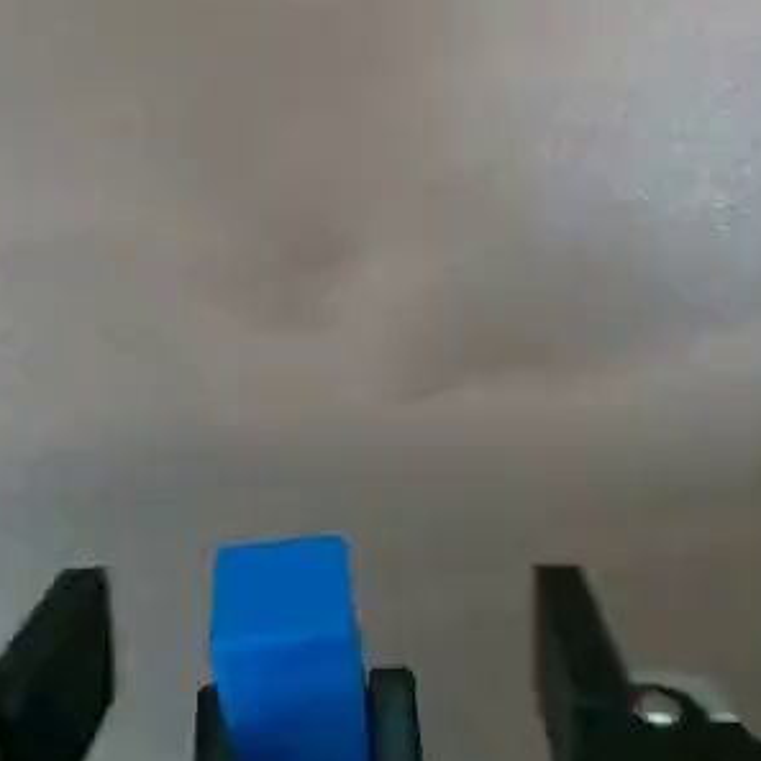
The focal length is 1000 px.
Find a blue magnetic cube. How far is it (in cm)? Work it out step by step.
Position in the image: (288, 657)
Edge pixels: (219, 687), (361, 671)
Apparent size = √((361 − 219)² + (687 − 671)²) = 143 px
Actual size ≈ 1.8 cm
Depth = focal length × actual size / apparent size = 1000 × 1.8 / 143 = 12.6 cm
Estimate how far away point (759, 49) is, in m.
0.174
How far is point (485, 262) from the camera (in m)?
0.188
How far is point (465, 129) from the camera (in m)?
0.177
